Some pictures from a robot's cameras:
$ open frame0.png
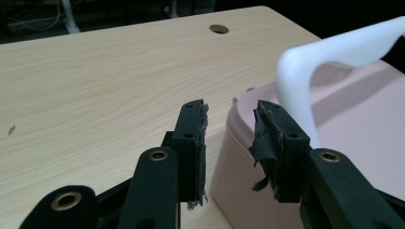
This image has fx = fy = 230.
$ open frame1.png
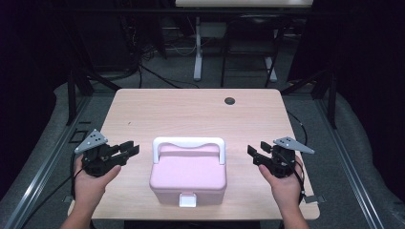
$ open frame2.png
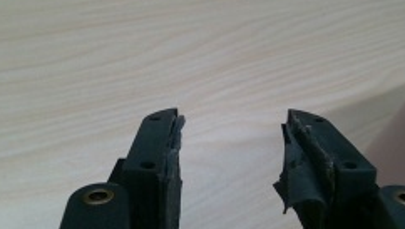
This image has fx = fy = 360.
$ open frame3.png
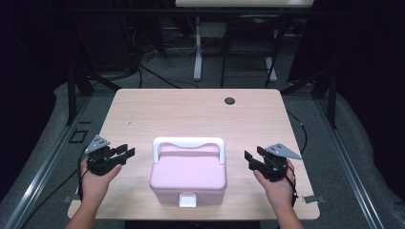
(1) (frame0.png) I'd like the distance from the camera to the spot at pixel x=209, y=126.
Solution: 0.357 m
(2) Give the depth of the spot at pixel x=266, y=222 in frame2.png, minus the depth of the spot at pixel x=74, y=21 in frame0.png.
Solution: -1.337 m
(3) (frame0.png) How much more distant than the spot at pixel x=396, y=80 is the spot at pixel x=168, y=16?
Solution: 1.704 m
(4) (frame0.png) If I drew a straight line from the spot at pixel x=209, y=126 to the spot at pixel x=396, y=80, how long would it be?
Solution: 0.235 m
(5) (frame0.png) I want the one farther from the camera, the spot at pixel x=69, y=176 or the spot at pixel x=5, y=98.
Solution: the spot at pixel x=5, y=98
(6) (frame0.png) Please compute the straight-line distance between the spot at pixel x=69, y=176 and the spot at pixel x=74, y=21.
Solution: 1.610 m
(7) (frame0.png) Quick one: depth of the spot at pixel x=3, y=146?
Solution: 0.292 m
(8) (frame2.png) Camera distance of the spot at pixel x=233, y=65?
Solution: 0.305 m
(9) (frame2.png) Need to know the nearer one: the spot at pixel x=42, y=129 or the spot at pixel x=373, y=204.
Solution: the spot at pixel x=373, y=204
